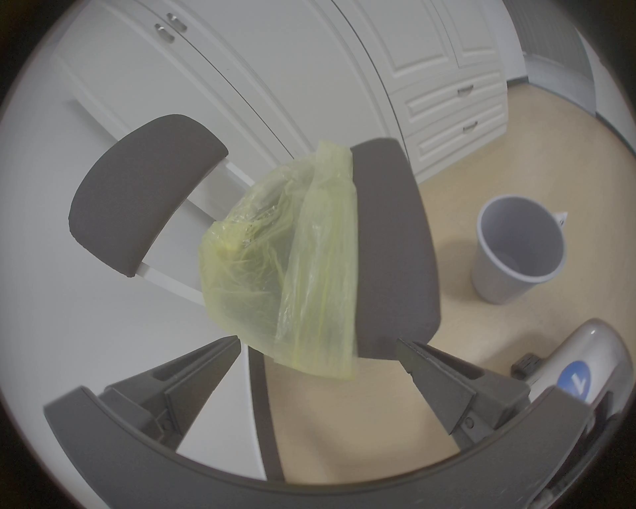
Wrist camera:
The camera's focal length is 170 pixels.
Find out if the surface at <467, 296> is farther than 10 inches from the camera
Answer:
yep
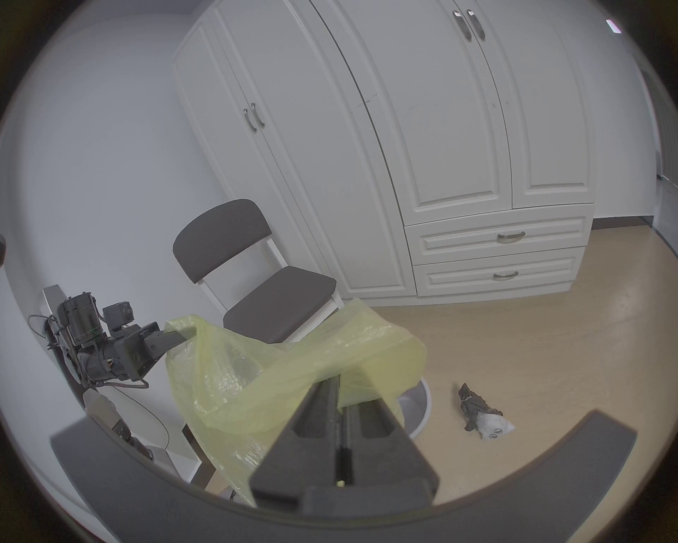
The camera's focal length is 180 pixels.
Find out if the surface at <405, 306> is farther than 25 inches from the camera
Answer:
yep
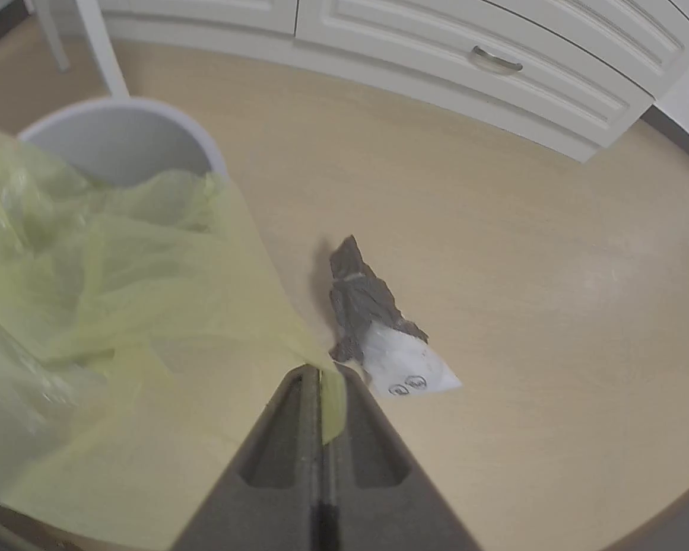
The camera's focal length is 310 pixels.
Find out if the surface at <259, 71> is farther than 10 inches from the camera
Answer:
yep
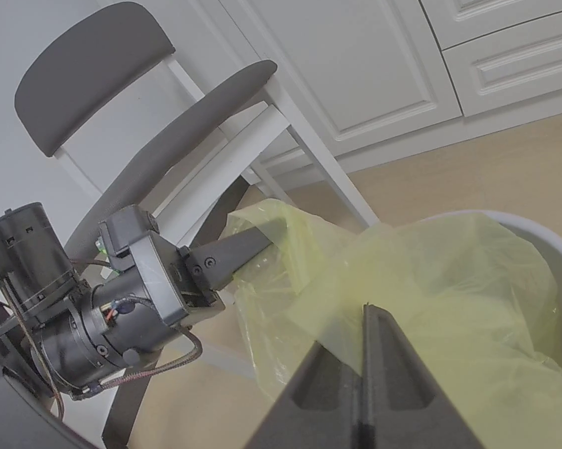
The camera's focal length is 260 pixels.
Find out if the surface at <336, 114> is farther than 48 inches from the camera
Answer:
nope
